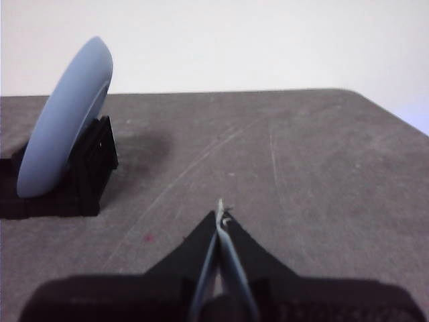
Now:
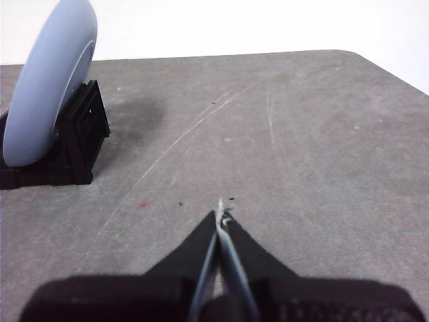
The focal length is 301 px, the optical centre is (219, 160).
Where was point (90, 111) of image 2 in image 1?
[100, 144]
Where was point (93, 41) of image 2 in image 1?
[108, 83]
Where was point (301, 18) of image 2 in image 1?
[304, 59]
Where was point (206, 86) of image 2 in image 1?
[211, 121]
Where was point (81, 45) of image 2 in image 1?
[97, 87]
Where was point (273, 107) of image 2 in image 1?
[276, 143]
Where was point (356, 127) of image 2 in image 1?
[357, 165]
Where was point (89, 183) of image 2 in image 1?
[96, 215]
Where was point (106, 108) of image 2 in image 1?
[116, 141]
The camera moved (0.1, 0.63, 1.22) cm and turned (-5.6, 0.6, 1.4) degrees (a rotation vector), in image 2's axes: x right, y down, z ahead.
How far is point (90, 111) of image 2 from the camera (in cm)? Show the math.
Same point in image 1: (100, 144)
Lens distortion: small
Without the rotation = (100, 144) rotated by (5.6, -0.6, -1.4) degrees = (94, 117)
Disparity in y = 117 - 111 = 6 px, too small to triangulate
Depth ≈ 35.7 cm
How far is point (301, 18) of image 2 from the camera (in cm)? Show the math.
Same point in image 1: (304, 59)
Lens distortion: small
Without the rotation = (304, 59) rotated by (5.6, -0.6, -1.4) degrees = (301, 23)
Disparity in y = 23 - 18 = 5 px, too small to triangulate
Depth ≈ 70.4 cm
